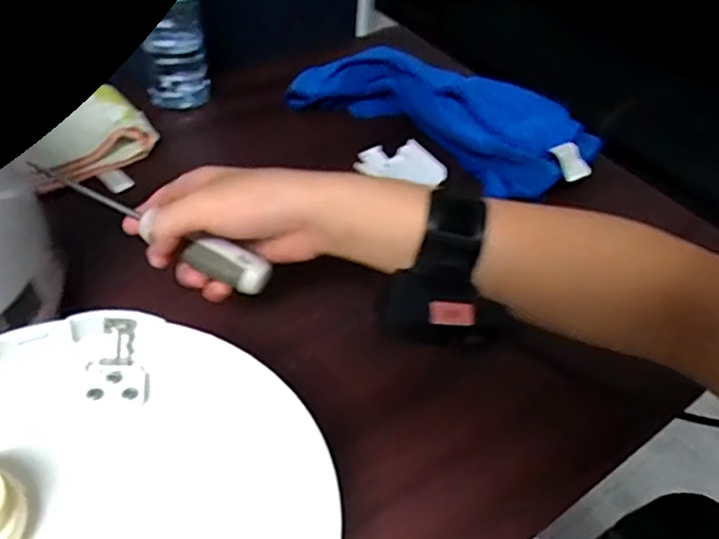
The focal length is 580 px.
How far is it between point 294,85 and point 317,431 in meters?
0.46

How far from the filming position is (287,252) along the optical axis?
34.9cm

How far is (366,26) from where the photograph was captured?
78.0 centimetres

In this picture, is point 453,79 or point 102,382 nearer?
point 102,382

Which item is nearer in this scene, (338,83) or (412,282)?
(412,282)

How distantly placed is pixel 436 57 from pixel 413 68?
266 millimetres

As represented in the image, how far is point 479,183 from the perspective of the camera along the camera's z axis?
1.833ft

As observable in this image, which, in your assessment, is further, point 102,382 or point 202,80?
point 202,80

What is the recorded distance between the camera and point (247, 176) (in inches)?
12.92

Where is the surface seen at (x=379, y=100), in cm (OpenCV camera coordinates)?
(2.2, -18.3, 62.5)

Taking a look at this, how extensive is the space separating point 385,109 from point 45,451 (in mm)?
471

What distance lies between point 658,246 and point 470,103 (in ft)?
1.01

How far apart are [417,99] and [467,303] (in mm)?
344

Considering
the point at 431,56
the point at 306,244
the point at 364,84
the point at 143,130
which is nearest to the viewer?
the point at 306,244

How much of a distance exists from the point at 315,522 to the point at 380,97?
0.47 metres

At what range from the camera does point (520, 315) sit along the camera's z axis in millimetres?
351

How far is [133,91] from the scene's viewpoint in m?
0.61

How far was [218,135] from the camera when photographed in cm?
65.1

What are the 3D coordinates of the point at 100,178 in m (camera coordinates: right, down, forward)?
(-0.238, -0.084, 0.531)

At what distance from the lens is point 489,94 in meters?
0.60

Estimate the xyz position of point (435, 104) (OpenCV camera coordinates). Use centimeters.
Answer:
(7.8, -17.0, 59.5)

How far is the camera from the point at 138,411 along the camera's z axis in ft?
1.00

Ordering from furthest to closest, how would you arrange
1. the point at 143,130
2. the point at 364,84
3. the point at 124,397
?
1. the point at 364,84
2. the point at 143,130
3. the point at 124,397
